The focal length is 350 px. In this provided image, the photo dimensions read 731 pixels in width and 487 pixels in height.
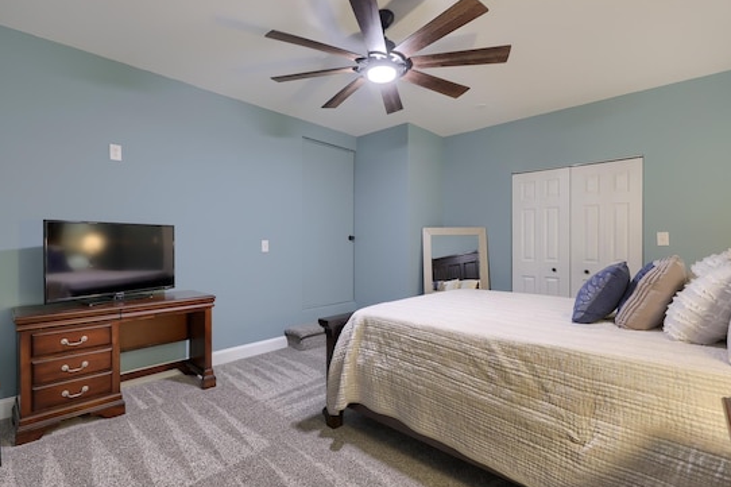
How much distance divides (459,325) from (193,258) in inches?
99.3

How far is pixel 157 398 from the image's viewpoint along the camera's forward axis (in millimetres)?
2527

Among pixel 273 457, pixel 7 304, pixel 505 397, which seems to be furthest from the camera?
pixel 7 304

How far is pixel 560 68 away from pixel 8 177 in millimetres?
4238

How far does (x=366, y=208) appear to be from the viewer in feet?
15.4

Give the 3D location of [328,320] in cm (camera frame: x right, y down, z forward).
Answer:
(-25, 51, 226)

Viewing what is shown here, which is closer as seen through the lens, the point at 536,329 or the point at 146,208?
the point at 536,329

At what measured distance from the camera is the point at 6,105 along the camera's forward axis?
7.42ft

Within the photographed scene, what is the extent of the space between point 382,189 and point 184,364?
2.98 meters

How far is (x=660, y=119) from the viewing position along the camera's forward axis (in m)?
3.39

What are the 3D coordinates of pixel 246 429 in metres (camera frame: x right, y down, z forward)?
(-0.77, 1.19, 2.13)

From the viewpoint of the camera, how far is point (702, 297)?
5.11ft

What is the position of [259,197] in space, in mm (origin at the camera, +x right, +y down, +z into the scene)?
(-1160, -493, 3707)

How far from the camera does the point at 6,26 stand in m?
2.25

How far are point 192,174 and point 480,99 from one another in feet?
9.60

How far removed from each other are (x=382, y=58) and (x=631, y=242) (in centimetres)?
305

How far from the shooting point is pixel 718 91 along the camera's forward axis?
3.14 meters

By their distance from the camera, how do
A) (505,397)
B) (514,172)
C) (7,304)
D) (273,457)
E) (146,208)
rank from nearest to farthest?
(505,397) → (273,457) → (7,304) → (146,208) → (514,172)

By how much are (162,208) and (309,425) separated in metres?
2.23

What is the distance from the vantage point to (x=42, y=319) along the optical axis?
196cm

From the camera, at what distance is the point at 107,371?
7.31 feet

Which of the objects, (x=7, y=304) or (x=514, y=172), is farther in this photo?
(x=514, y=172)

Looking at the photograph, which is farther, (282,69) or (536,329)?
(282,69)
